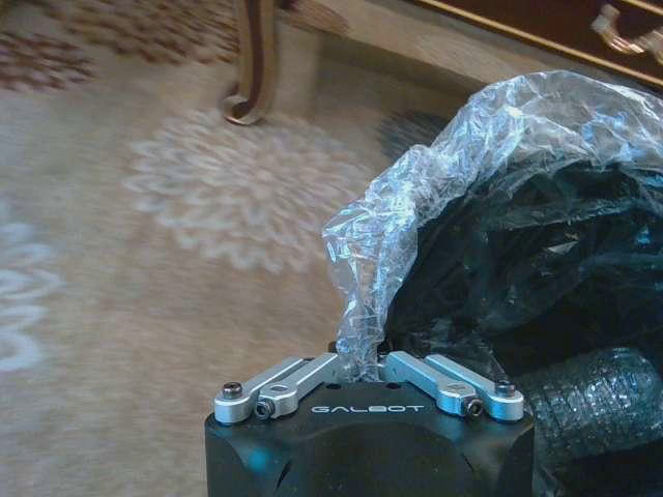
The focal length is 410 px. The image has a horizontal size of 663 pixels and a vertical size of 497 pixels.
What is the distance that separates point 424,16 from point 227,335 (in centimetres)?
154.8

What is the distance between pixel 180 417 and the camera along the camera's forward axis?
0.450 m

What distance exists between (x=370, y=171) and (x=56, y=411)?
26.00 inches

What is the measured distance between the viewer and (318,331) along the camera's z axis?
22.54 inches

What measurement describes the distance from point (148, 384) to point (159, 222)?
25.7 centimetres

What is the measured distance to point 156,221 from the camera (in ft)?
2.029

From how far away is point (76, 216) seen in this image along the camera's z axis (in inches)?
22.94

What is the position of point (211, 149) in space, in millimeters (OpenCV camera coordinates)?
(-228, -195, 763)

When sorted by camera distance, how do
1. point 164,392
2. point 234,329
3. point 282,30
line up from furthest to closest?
1. point 282,30
2. point 234,329
3. point 164,392

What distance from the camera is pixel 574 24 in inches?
26.45

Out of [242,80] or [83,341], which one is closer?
[83,341]

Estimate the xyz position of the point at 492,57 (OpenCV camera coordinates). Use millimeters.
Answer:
(629, -779, 1607)

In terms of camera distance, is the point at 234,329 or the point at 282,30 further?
the point at 282,30

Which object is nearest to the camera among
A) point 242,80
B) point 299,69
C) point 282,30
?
point 242,80

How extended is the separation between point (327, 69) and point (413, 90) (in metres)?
0.259

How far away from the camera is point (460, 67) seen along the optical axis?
142.4 cm

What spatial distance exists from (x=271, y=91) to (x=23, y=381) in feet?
2.031

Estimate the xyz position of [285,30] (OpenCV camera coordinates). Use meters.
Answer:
(-0.144, -0.663, 1.203)

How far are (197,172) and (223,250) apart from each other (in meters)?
0.180

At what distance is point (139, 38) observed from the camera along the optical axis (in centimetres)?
94.6

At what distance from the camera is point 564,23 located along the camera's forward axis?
67.1 centimetres

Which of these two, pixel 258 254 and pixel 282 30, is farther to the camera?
pixel 282 30

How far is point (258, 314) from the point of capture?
563 millimetres
